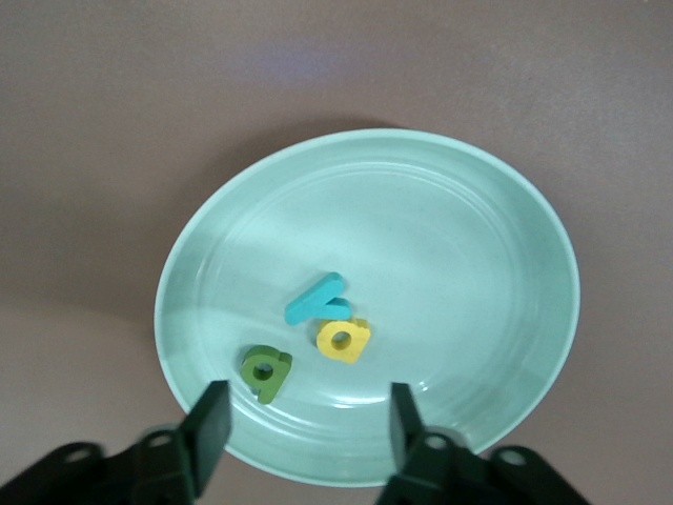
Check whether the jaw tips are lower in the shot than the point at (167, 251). yes
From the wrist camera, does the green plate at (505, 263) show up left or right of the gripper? right
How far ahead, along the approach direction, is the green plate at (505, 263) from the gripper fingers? 42 millimeters
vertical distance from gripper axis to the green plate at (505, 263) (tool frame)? up 50 millimeters
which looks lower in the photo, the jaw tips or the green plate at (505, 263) the jaw tips
